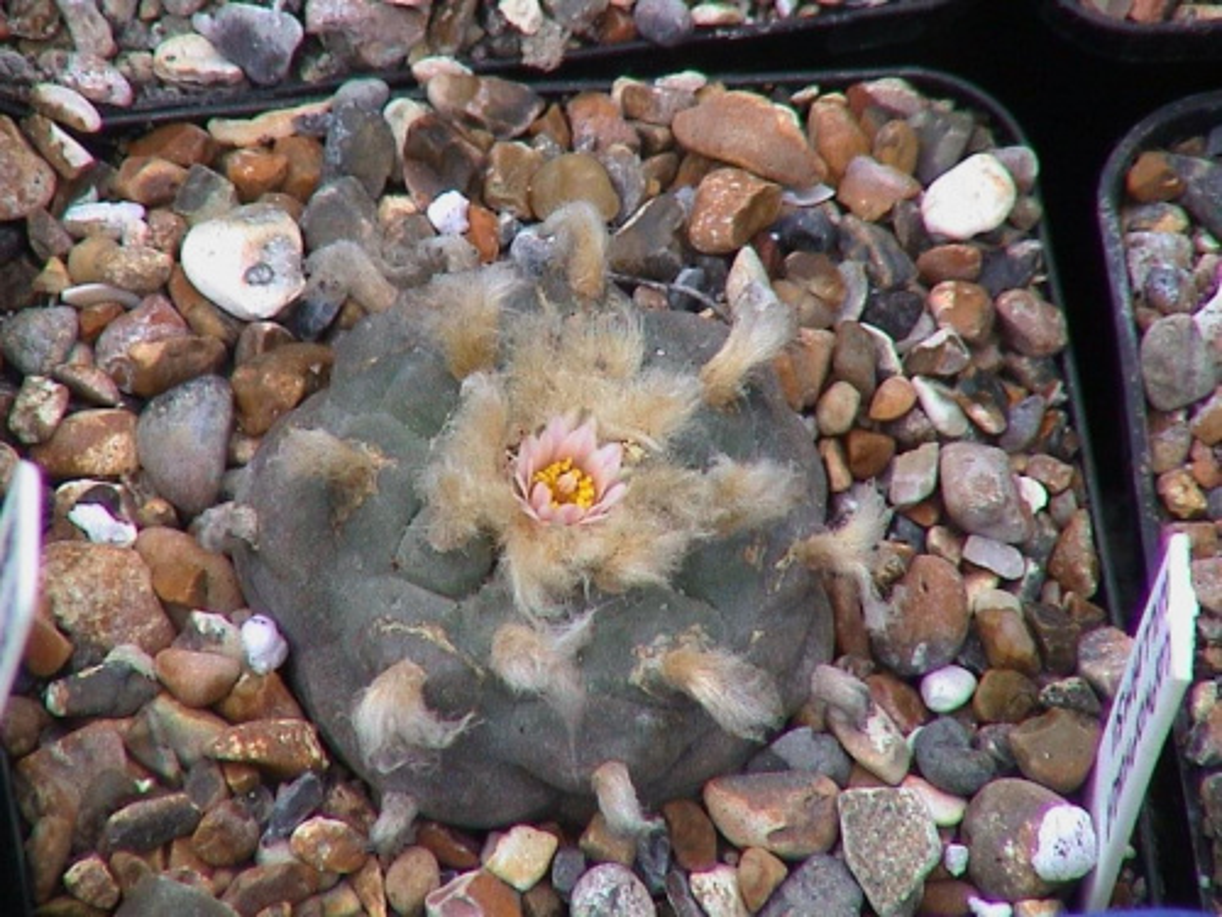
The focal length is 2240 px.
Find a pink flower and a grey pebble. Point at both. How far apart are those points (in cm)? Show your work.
Pink flower: at (568, 473), depth ≈ 28.4 cm
Grey pebble: at (186, 441), depth ≈ 31.2 cm
Offset in the image plane ≈ 5.4 cm
Depth offset = 31.2 − 28.4 = 2.8 cm
Total distance = √(offset in the image plane² + depth offset²) = √(5.4² + 2.8²) = 6.1 cm
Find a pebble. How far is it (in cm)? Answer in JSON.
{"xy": [751, 138], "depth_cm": 34.5}
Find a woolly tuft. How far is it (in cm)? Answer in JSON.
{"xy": [402, 720], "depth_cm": 26.8}
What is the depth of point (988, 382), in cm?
33.8
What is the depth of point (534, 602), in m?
0.271
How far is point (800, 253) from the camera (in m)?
0.341
